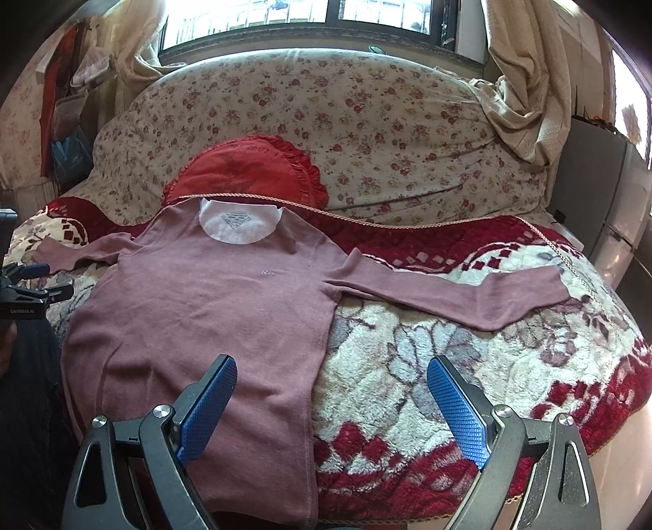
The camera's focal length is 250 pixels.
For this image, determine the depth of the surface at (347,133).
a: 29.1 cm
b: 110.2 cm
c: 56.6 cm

c

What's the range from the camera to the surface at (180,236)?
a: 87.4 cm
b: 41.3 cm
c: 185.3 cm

b

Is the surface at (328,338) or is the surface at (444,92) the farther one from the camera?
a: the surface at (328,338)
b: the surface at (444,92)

b

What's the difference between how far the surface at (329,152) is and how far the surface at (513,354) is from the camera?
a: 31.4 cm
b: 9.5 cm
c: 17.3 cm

a

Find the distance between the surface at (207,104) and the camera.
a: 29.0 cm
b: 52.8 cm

b

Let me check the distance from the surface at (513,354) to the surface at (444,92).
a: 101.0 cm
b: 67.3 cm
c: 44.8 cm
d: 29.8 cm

b

